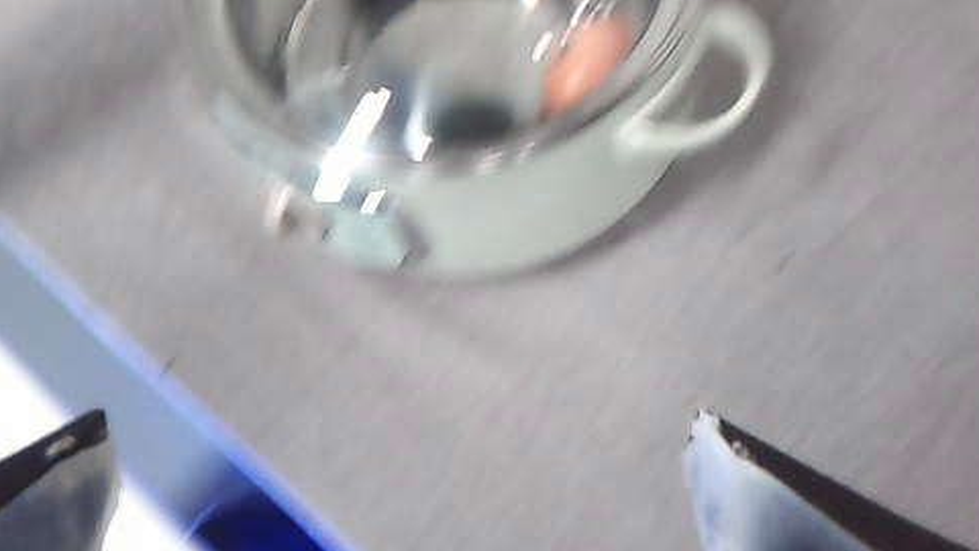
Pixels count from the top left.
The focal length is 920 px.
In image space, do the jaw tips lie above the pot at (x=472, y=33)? No.
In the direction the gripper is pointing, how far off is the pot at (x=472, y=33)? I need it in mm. ~431mm.
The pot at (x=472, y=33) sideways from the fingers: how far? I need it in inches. 1.6in to the right.
